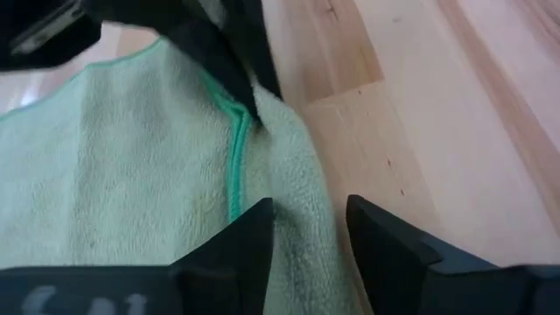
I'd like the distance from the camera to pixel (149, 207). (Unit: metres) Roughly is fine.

About 0.14 metres

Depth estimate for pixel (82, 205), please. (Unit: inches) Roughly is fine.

About 6 inches

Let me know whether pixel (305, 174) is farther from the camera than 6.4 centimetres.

Yes

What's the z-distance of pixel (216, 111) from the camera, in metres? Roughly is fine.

About 0.16 metres

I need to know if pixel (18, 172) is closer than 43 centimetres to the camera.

Yes

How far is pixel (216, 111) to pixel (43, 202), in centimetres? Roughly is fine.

About 12 centimetres

